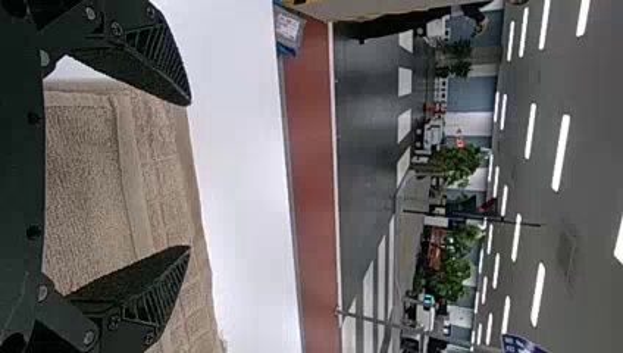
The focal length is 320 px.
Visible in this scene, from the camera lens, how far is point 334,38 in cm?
290.8

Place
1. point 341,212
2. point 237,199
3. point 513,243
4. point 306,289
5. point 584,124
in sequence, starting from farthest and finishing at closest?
1. point 513,243
2. point 584,124
3. point 341,212
4. point 306,289
5. point 237,199

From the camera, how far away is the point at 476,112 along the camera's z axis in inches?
521.85

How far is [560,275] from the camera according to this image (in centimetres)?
486.2

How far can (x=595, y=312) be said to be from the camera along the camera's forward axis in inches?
146.36

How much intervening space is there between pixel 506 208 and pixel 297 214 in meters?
9.432

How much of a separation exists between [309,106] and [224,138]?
7.290ft

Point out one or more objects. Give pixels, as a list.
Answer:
- towel [81, 177]

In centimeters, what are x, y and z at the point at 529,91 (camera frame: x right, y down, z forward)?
(522.7, -199.8, 755.8)

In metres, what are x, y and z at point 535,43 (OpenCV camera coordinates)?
(5.166, -3.043, 7.265)

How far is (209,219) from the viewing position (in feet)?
1.059

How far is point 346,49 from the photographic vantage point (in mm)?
3202

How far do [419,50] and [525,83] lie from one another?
2.807 metres

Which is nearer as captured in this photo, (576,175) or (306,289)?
(306,289)

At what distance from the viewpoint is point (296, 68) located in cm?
227.0

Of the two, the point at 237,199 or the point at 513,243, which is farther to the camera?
the point at 513,243

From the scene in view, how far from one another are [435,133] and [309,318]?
24.329 ft

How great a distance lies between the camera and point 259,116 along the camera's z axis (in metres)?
0.395
